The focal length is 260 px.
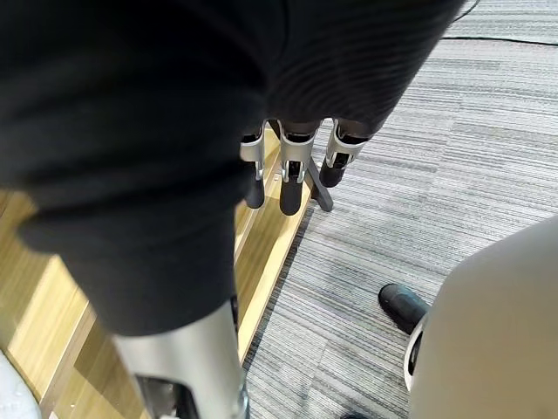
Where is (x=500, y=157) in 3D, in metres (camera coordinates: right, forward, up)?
(0.457, 0.520, 0.126)

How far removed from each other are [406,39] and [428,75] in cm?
73.2

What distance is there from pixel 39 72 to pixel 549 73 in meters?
0.829

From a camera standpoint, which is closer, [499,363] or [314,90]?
[314,90]

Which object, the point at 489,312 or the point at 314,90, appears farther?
the point at 489,312

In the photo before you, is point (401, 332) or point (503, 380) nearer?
point (503, 380)

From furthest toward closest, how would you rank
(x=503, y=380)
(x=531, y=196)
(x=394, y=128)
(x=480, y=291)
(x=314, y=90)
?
(x=394, y=128) > (x=531, y=196) > (x=480, y=291) > (x=503, y=380) > (x=314, y=90)

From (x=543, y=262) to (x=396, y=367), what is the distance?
0.457 m

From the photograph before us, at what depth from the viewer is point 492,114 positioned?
1.790 feet

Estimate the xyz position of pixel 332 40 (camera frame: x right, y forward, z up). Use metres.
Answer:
(0.012, 0.052, 0.036)

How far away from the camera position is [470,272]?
0.506 ft

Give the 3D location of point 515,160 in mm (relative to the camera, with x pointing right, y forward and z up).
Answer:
(479, 508, 118)

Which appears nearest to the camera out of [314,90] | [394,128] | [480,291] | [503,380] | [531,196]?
[314,90]

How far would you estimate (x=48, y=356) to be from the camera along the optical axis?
0.222 metres

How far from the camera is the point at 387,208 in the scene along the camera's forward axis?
22.59 inches

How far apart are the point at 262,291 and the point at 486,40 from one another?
758 mm

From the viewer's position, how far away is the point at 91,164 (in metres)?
0.042

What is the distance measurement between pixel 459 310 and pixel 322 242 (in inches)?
18.16

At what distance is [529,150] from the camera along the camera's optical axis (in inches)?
19.81

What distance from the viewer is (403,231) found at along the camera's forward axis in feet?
1.799

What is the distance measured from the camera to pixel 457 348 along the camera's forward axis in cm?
13.9

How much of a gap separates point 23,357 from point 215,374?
11.41 inches

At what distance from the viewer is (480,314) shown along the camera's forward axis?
0.135m
